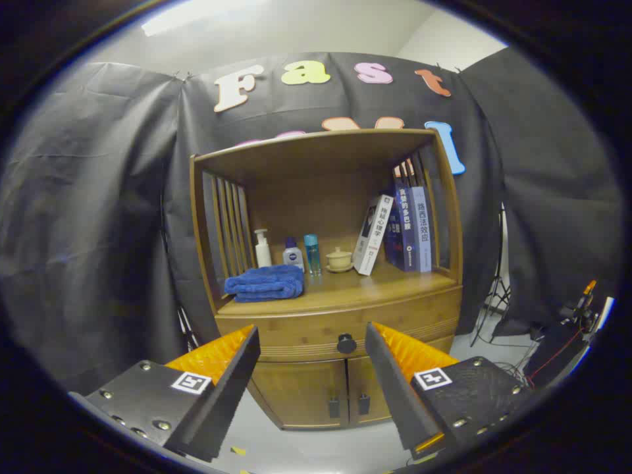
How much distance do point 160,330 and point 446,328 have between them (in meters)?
0.950

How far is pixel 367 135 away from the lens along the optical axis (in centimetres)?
40.1

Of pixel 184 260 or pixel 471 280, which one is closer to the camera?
pixel 184 260

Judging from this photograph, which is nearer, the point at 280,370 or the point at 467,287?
the point at 280,370

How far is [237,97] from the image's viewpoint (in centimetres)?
74.7

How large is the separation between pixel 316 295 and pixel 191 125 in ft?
3.138

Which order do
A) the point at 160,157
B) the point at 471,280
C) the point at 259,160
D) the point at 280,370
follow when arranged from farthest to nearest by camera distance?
the point at 471,280
the point at 160,157
the point at 259,160
the point at 280,370

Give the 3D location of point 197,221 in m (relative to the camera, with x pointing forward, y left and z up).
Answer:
(0.392, 0.242, 0.039)

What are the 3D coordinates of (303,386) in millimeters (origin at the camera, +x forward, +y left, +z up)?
(403, 30, -418)

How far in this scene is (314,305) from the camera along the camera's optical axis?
413 millimetres

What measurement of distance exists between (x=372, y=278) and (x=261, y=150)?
45.1cm

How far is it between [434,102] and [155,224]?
1433 millimetres

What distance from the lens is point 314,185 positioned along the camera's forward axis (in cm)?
75.1

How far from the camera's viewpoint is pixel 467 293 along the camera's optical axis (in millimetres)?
838

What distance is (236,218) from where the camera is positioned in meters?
0.633

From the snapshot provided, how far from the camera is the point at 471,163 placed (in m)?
0.762

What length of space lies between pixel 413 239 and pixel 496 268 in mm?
759

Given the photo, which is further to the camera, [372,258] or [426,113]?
[426,113]

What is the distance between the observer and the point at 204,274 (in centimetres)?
40.2

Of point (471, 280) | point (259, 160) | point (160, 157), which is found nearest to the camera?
point (259, 160)

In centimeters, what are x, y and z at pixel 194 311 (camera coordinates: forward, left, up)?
(76.0, 51.7, -35.9)

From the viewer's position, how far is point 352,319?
0.389 meters

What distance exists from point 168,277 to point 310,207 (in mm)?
640
